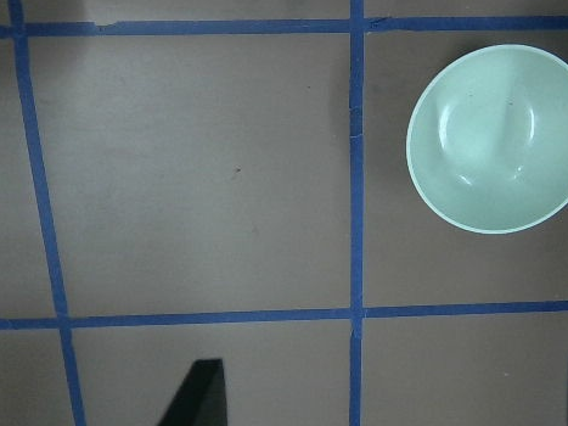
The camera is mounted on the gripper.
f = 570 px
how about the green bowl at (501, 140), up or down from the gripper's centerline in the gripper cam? Up.
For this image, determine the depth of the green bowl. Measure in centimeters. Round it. 45 cm.
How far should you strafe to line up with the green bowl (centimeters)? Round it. Right by 11 cm.
